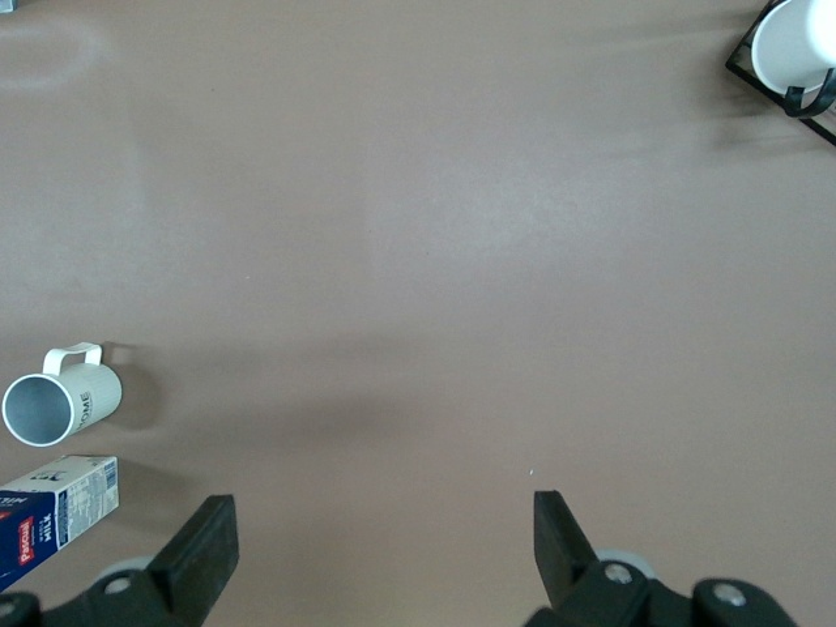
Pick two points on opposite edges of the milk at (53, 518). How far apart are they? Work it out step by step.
Actual size ≈ 9.2 cm
Endpoints: (24, 477), (70, 542)
Apparent size = sqrt((70 - 24)^2 + (542 - 477)^2) = 80 px
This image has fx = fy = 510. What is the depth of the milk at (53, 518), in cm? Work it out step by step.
Depth = focal length * actual size / apparent size = 510 * 9.2 / 80 = 58.6 cm
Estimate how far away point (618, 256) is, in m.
0.618
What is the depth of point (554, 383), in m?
0.639
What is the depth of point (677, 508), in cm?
65.1
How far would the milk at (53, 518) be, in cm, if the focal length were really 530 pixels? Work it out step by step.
Depth = focal length * actual size / apparent size = 530 * 9.2 / 80 = 61.0 cm
